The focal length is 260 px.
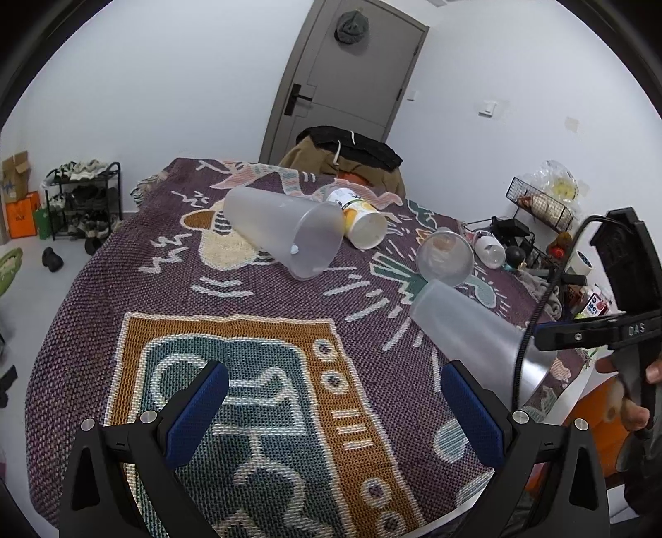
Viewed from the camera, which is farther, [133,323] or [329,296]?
[329,296]

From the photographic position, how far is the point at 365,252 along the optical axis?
377 mm

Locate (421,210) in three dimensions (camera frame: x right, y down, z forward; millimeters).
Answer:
(247, -217, 664)

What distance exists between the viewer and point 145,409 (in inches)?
4.41

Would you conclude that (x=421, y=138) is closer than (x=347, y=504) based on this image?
No

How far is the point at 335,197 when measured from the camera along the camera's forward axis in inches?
15.67

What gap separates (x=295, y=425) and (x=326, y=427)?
0.070 ft

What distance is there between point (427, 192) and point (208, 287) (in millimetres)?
1456

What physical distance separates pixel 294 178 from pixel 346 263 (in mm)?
284

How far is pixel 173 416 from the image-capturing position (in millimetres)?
64

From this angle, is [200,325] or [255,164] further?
[255,164]

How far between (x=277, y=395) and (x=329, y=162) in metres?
1.10

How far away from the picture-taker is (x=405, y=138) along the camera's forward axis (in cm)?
151.4

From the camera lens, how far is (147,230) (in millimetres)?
218

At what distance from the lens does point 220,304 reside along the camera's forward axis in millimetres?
208

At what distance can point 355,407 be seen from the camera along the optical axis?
170mm

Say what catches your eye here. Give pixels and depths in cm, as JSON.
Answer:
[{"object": "patterned cloth", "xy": [248, 373], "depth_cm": 16.6}, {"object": "jacket-draped chair", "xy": [348, 157], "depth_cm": 107.3}]

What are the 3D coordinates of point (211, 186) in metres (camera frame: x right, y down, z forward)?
(-0.231, -0.190, 0.415)
